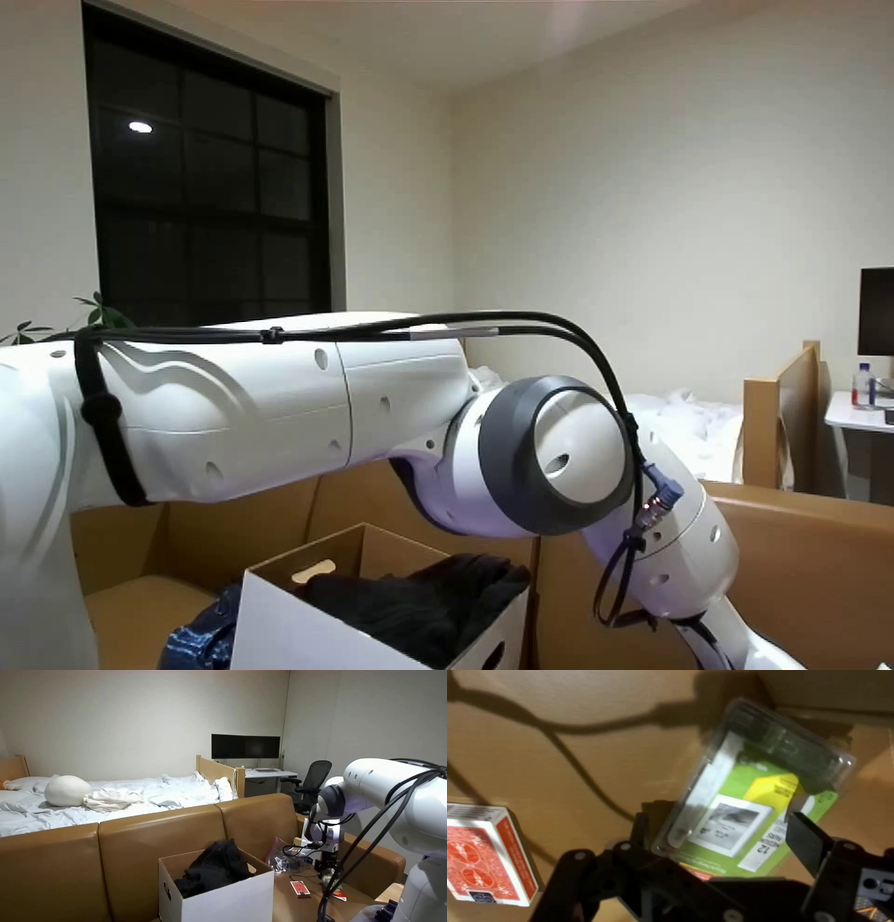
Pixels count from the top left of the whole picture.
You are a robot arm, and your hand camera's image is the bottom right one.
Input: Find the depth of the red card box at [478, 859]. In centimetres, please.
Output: 19.2
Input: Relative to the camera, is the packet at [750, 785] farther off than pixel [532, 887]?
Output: No
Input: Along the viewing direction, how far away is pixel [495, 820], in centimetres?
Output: 17.5
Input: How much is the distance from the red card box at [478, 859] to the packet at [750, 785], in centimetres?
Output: 20.3
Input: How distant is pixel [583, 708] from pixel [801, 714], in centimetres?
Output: 12.4
